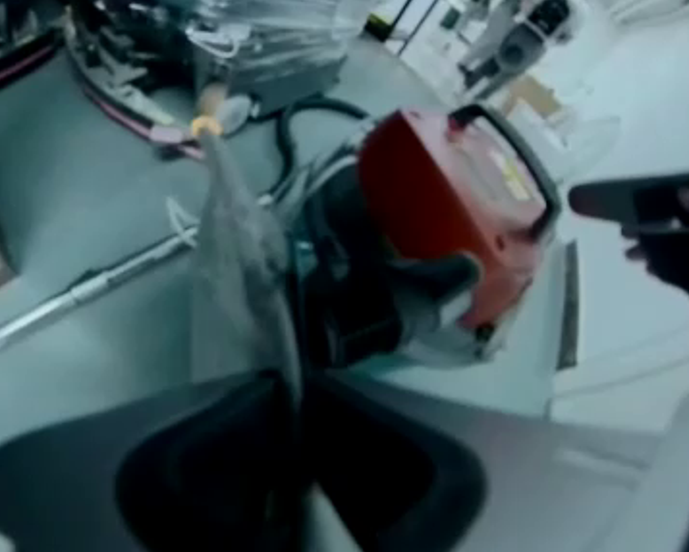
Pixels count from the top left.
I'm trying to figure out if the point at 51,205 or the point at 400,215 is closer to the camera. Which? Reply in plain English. The point at 400,215, I think.
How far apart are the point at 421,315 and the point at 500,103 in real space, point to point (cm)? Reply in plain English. About 371.7 cm.
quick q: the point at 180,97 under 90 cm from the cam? Yep
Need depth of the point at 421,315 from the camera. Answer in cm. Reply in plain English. Around 18.5 cm.
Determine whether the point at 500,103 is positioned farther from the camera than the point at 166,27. Yep
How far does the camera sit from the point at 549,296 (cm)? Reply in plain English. 117.9 cm or so.
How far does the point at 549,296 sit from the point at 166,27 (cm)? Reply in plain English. Just about 155.8 cm.
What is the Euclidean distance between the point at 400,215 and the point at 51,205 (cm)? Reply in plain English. My estimate is 61.2 cm.
